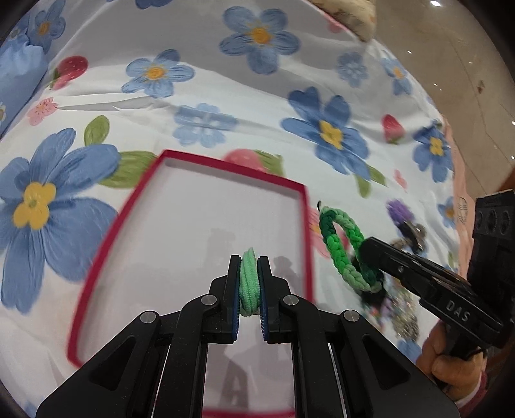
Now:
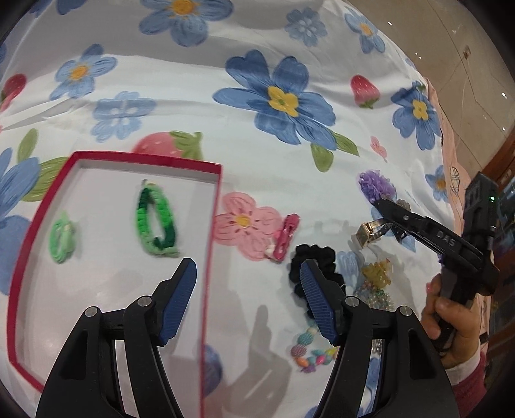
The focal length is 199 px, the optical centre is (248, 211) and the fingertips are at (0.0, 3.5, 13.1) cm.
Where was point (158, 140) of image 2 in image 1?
[245, 155]
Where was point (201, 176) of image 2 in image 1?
[286, 191]
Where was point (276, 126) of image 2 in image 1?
[329, 157]
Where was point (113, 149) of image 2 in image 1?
[208, 155]
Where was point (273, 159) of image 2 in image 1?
[331, 185]
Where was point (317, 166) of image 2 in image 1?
[359, 192]
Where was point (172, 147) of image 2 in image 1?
[259, 164]
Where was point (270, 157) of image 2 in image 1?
[329, 182]
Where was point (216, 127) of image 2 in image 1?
[288, 151]
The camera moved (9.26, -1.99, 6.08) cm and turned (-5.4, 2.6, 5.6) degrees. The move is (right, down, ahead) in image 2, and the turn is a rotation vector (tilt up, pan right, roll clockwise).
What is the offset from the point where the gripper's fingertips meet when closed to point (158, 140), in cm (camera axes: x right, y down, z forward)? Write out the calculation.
Same point in image 1: (245, 155)
Lens distortion: too large to triangulate
Depth by eye ~ 23.8 cm
Right of the camera ~ -12.2 cm
Down from the camera ~ -9.7 cm
From the fingertips = (right, down, depth) - fingertips = (-12.2, -9.7, 23.8) - (0.0, 3.5, 13.1) = (-12.2, -13.2, 10.7) cm
Between the fingers? no
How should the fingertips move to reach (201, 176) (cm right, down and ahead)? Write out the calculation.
Same point in image 1: (286, 191)
Lens distortion: small
With the camera's turn undone = (286, 191) rotated by (5.4, -2.6, -5.6) degrees = (274, 169)
Shift in x = 274 - 201 = 73 px
Pixels from centre = 274 - 248 = 26 px
Depth = (focal length * move right - pixels from centre * move ahead) / shift = (199 * 9.26 - 26 * 6.08) / 73 = (1842.74 - 158.08) / 73 = 1684.66 / 73 = 23.1 cm
Right of the camera ~ -5.6 cm
Down from the camera ~ -4.2 cm
From the fingertips = (right, down, depth) - fingertips = (-5.6, -4.2, 23.1) - (0.0, 3.5, 13.1) = (-5.6, -7.7, 10.0) cm
Between the fingers? no
